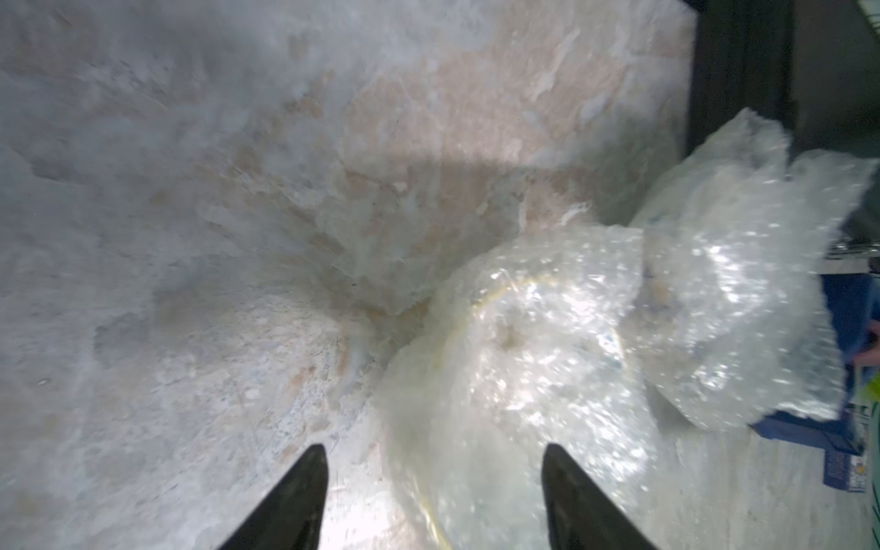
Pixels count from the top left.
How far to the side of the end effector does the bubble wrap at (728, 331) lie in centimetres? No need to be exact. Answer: 16 cm right
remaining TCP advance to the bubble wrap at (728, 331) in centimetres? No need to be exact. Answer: 7 cm
